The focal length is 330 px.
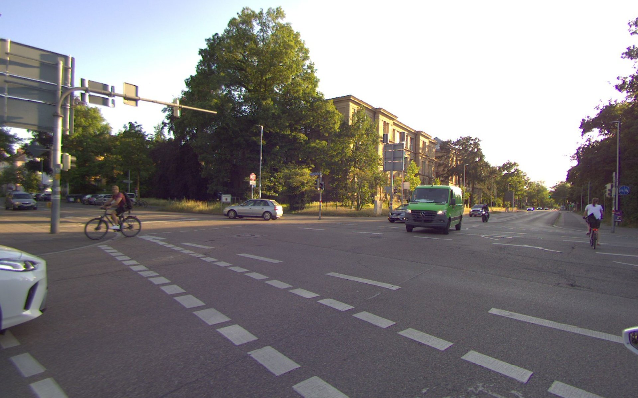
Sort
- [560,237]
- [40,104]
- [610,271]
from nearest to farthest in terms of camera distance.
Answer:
[610,271] → [40,104] → [560,237]

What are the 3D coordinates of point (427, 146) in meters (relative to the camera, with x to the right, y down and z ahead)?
(25.73, -12.95, 79.36)

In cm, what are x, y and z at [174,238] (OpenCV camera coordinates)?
(-491, 119, 1095)

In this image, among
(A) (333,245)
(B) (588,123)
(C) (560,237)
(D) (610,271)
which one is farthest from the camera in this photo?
(B) (588,123)

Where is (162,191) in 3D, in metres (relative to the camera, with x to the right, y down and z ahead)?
(-28.06, -1.69, 57.74)

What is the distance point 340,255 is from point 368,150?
30742mm

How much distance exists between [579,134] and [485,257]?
3458 cm

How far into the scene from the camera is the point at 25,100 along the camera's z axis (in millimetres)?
11739

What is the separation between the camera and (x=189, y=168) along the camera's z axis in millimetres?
52671

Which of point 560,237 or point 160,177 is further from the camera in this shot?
point 160,177

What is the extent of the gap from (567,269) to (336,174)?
33475mm

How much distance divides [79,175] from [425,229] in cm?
7158

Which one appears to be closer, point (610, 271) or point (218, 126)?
point (610, 271)

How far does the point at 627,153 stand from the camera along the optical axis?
30307mm

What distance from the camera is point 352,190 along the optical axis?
127 feet

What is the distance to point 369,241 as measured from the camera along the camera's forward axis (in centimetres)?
1118

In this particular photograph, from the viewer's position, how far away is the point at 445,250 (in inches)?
375

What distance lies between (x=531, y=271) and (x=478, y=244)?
3.79 meters

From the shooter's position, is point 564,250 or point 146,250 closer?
point 146,250

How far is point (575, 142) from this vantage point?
35.8 metres

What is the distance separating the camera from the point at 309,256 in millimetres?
8187

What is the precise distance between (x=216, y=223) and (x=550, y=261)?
13.7 m

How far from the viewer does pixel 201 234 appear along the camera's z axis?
12163 millimetres
